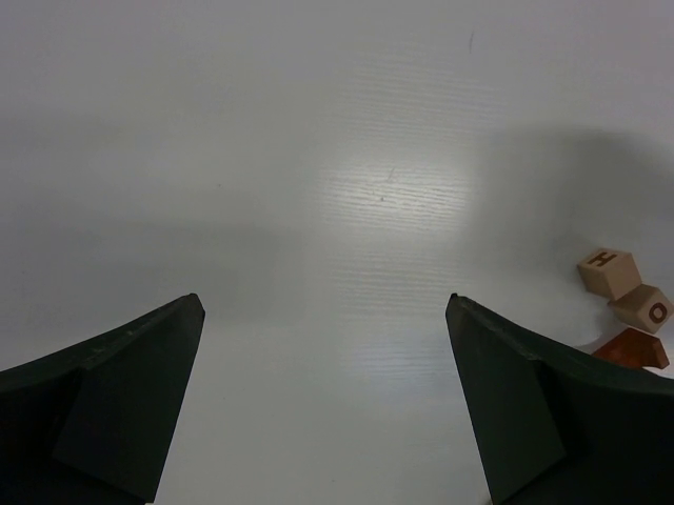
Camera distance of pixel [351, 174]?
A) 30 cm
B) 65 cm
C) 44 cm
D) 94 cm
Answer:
A)
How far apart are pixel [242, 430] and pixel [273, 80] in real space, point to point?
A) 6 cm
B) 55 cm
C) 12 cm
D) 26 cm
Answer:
D)
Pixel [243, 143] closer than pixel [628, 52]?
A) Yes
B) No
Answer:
A)
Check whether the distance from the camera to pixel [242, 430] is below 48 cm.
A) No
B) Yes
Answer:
B)
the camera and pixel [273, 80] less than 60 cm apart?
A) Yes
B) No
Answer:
A)
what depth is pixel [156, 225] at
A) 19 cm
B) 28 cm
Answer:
B)
